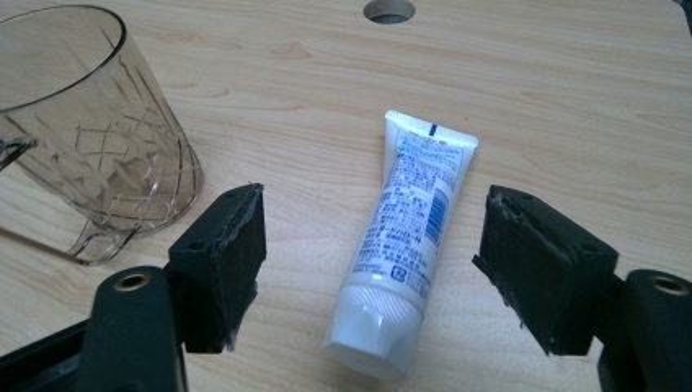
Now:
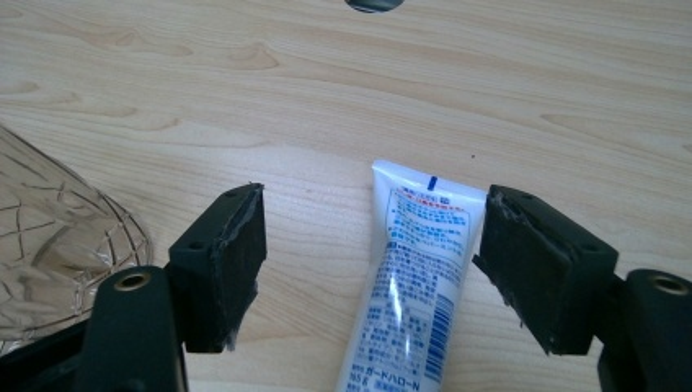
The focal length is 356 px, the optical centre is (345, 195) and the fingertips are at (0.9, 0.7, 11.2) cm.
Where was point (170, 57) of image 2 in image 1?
[223, 50]
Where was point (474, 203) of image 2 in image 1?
[466, 146]
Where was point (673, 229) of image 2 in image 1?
[630, 170]
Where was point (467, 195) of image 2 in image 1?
[461, 139]
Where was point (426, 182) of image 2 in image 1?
[428, 128]
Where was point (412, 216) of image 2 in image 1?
[414, 153]
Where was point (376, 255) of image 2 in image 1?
[384, 182]
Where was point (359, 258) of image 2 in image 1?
[371, 185]
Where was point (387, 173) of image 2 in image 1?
[396, 121]
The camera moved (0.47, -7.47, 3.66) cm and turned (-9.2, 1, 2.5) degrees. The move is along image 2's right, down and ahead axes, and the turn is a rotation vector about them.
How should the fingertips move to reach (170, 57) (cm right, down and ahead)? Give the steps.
In image 1: (223, 50)
Lens distortion: small
With the camera's turn undone = (223, 50) rotated by (9.2, -1, -2.5) degrees = (197, -17)
Shift in y = -17 - 57 = -74 px
Pixels from centre = -17 - 195 = -212 px
Depth = (focal length × move down - pixels from centre × move ahead) / shift = (356 × (-7.47) - (-212) × 3.66) / (-74) = (-2659.32 - (-775.92)) / (-74) = -1883.4 / (-74) = 25.5 cm
Right of the camera = (x - centre x) × depth / focal length = (170 - 345) × 25.5 / 356 = -12.5 cm
Down from the camera = (y - centre y) × depth / focal length = (57 - 195) × 25.5 / 356 = -9.9 cm
Offset = (right, down, depth) - fingertips = (-12.5, -9.9, 25.5) - (0.9, 0.7, 11.2) = (-13.4, -10.6, 14.3) cm
Would closing now pinch that exact spot? no
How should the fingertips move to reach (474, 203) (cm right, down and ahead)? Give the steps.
In image 1: (466, 146)
Lens distortion: small
With the camera's turn undone = (466, 146) rotated by (9.2, -1, -2.5) degrees = (460, 81)
Shift in y = 81 - 203 = -122 px
Pixels from centre = 81 - 195 = -114 px
Depth = (focal length × move down - pixels from centre × move ahead) / shift = (356 × (-7.47) - (-114) × 3.66) / (-122) = (-2659.32 - (-417.24)) / (-122) = -2242.08 / (-122) = 18.4 cm
Right of the camera = (x - centre x) × depth / focal length = (474 - 345) × 18.4 / 356 = 6.7 cm
Down from the camera = (y - centre y) × depth / focal length = (203 - 195) × 18.4 / 356 = 0.4 cm
Offset = (right, down, depth) - fingertips = (6.7, 0.4, 18.4) - (0.9, 0.7, 11.2) = (5.8, -0.3, 7.2) cm
Would closing now pinch that exact spot? no
